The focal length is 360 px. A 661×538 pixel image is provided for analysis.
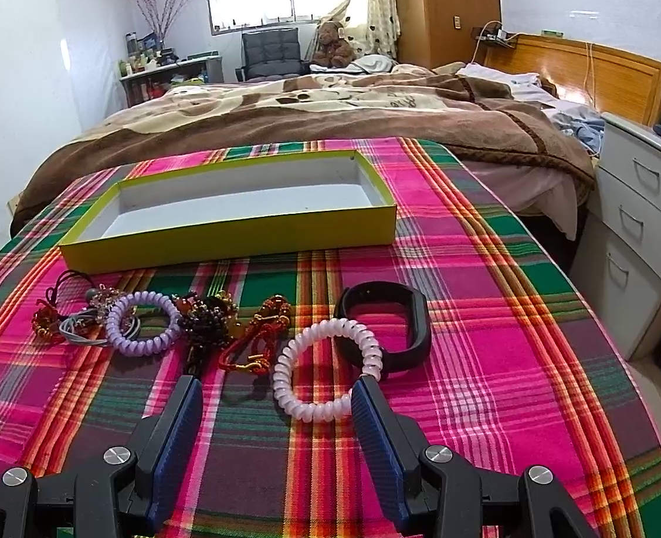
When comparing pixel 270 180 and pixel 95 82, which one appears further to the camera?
pixel 95 82

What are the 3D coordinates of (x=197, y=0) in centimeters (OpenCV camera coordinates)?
(-99.4, -230.4, 227.1)

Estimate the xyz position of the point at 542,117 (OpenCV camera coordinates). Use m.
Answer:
(0.764, -0.534, 1.030)

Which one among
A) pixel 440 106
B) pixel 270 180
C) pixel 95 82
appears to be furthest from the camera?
pixel 95 82

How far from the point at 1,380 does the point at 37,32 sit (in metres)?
2.261

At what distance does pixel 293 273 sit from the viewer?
254 mm

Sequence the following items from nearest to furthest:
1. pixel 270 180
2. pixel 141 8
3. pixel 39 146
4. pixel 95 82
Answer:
1. pixel 270 180
2. pixel 39 146
3. pixel 95 82
4. pixel 141 8

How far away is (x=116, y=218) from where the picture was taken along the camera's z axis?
35.0cm

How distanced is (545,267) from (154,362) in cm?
29.2

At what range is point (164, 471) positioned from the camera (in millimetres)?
66

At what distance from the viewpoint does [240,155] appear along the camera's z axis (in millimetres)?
490

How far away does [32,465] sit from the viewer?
0.385ft

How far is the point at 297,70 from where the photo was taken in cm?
249.2

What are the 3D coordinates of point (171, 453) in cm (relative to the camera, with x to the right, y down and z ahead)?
(-3.7, 4.4, 7.3)

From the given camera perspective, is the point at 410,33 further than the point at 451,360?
Yes

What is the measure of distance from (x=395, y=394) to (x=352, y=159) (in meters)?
0.282

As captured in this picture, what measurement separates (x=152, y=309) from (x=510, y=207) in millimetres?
883

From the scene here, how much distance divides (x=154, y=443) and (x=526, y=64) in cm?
224.3

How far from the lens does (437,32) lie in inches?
74.59

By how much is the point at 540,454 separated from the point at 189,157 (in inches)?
22.00

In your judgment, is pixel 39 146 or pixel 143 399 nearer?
pixel 143 399

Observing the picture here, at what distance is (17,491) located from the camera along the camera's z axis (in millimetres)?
43

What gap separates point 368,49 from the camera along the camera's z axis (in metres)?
2.576
